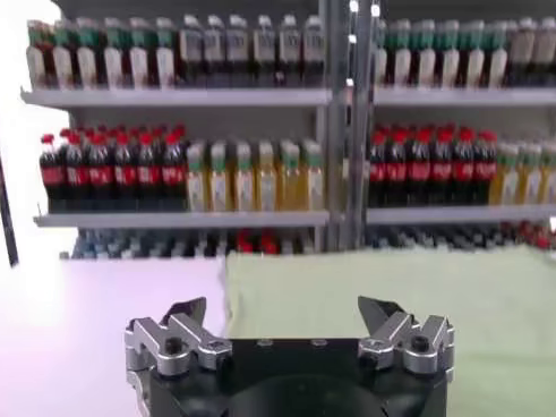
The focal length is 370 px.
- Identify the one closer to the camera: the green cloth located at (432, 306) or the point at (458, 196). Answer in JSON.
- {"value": "green cloth located at (432, 306)"}
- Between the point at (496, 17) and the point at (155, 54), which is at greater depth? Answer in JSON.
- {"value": "point at (496, 17)"}
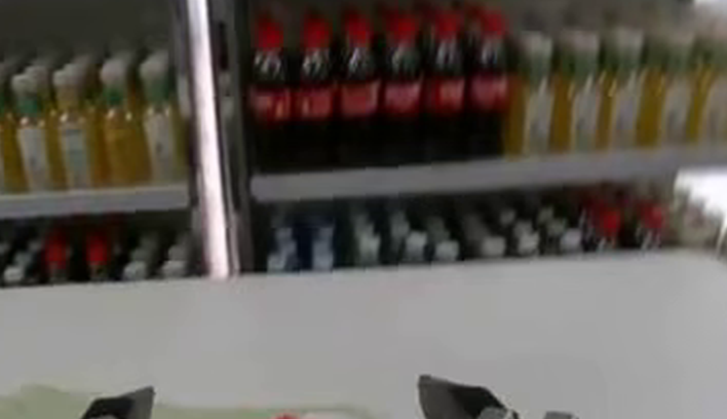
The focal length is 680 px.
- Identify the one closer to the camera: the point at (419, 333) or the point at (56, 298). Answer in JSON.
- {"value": "point at (419, 333)"}
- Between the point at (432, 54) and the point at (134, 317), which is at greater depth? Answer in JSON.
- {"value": "point at (432, 54)"}
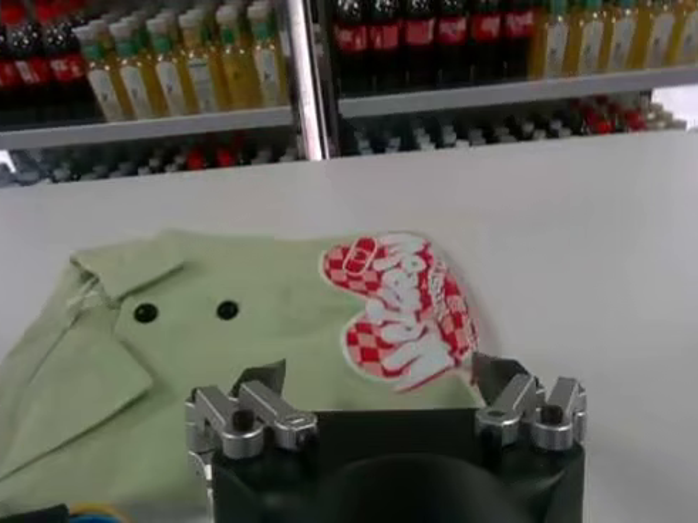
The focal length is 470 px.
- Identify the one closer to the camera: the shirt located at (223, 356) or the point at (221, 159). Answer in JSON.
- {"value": "shirt located at (223, 356)"}
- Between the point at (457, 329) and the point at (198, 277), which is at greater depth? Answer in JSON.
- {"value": "point at (198, 277)"}
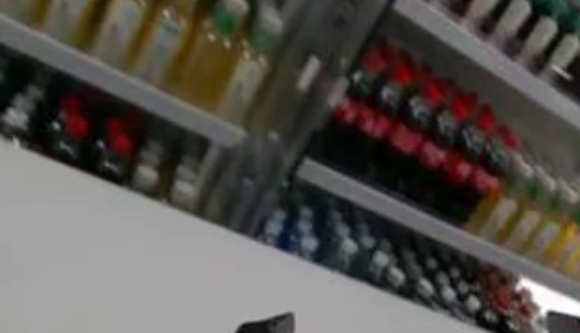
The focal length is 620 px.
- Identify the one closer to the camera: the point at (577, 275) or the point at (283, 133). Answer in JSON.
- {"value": "point at (283, 133)"}
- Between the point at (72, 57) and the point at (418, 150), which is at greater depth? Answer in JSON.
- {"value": "point at (418, 150)"}
